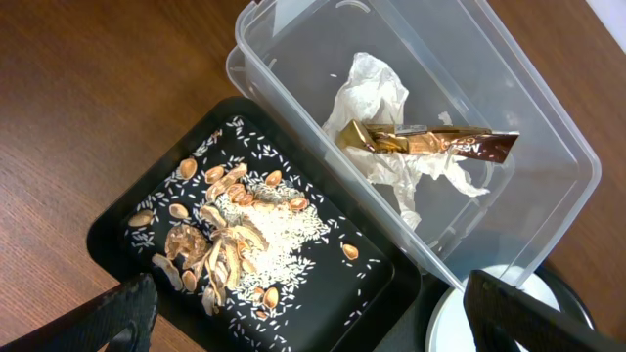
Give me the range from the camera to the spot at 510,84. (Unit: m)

0.302 m.

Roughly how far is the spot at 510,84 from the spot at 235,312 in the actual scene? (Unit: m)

0.350 m.

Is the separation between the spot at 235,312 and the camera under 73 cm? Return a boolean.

True

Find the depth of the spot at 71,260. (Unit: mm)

288 mm.

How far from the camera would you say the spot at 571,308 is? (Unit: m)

0.405 m.

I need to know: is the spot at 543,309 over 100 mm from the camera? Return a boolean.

False

